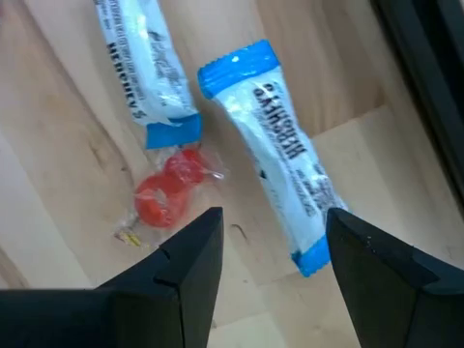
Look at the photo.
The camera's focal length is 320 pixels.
Is the small red twist candy near <163, 197> still farther away than 0.07 metres along the line the tool tip is pointing? Yes or no? -> No.
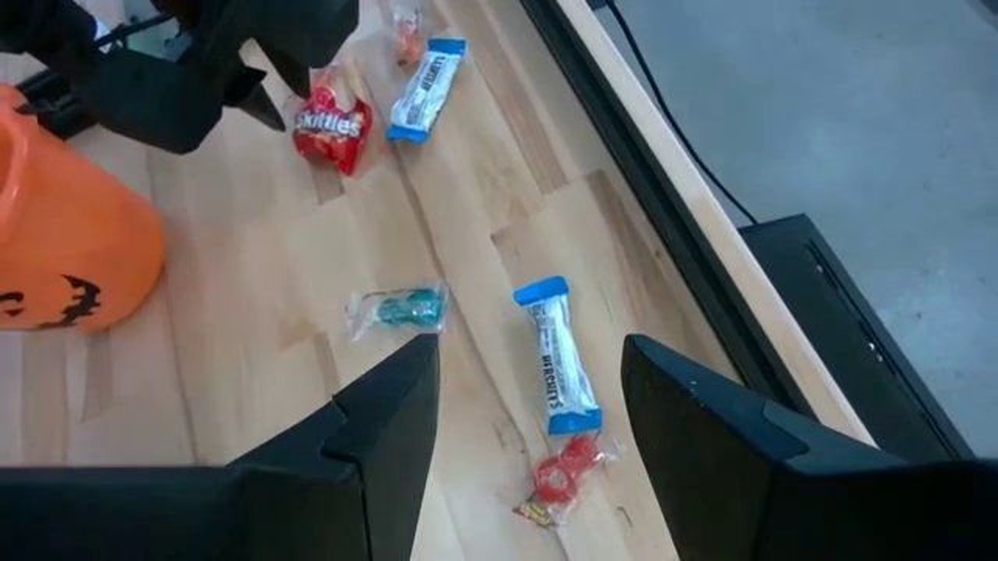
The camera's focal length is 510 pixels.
Is the blue-and-white bar near <557, 357> still farther away than 0.09 metres along the line the tool tip is pointing? Yes or no? -> Yes.
